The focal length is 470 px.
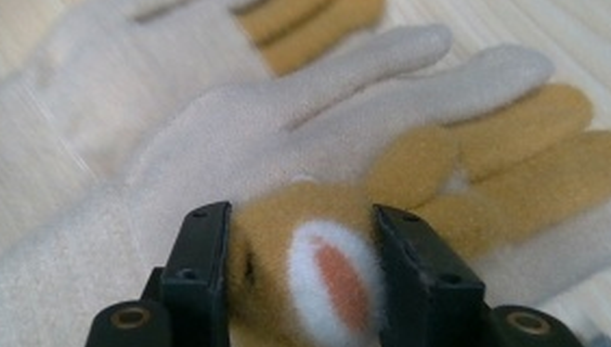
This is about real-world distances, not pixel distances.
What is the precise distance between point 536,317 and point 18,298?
0.366ft

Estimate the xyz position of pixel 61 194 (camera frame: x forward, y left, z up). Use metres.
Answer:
(0.172, 0.094, -0.008)

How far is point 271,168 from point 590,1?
20.1 centimetres

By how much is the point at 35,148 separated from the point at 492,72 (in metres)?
0.163

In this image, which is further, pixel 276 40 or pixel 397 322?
pixel 276 40

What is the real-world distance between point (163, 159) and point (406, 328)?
72 mm

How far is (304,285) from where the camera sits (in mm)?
78

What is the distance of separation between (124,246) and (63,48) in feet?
0.370

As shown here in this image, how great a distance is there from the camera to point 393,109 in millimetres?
126

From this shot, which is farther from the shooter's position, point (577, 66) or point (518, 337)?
point (577, 66)

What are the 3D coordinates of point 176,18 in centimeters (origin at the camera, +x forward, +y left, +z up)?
(19.1, 5.3, 6.3)

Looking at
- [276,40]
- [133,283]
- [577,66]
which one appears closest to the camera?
[133,283]

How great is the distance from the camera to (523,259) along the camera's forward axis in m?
0.119

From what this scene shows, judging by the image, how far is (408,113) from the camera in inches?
4.99

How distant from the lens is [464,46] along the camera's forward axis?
0.224 meters

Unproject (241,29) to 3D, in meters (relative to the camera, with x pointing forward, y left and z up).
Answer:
(0.196, 0.027, 0.059)

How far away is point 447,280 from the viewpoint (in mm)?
71

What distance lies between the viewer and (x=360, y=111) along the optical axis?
12.3 centimetres

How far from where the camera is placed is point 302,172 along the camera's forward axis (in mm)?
109

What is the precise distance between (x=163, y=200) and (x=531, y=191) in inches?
3.64

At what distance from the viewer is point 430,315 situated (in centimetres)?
6.9

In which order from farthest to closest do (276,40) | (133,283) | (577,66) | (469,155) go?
(577,66), (276,40), (469,155), (133,283)
